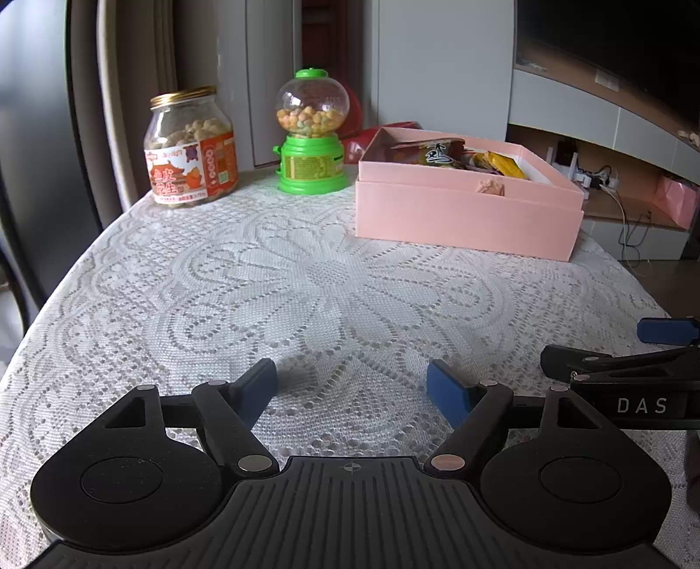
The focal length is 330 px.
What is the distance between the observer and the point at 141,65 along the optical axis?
1.358 feet

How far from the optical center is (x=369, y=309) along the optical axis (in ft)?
0.649

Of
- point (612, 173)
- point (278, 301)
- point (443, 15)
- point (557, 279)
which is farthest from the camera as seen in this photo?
point (612, 173)

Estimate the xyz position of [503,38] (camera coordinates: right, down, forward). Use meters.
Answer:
(0.455, -0.751, 0.690)

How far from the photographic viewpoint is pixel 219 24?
50.5cm

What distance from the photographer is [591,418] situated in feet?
0.218

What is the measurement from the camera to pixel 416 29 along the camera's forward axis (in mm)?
688

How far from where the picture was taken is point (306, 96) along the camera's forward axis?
1.011 feet

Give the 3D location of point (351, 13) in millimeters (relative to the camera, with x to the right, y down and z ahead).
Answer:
(-4, -933, 821)

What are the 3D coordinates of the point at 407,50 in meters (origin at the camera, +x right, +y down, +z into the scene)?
(0.154, -0.659, 0.728)

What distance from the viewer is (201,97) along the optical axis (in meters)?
0.301

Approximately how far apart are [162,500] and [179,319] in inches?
6.33

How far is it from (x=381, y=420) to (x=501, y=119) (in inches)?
40.66

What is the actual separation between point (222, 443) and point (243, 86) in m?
0.761

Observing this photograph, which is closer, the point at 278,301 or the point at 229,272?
the point at 278,301

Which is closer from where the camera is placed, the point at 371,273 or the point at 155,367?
the point at 155,367

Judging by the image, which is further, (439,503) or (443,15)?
(443,15)

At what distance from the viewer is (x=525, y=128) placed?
3.824 feet

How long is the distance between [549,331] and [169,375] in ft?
0.739

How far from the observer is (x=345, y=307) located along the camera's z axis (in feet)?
0.652

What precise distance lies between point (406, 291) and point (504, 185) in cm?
11.6

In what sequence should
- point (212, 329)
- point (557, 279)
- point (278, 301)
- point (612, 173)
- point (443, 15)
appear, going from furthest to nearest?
1. point (612, 173)
2. point (443, 15)
3. point (557, 279)
4. point (278, 301)
5. point (212, 329)

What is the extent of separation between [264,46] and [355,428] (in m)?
0.782
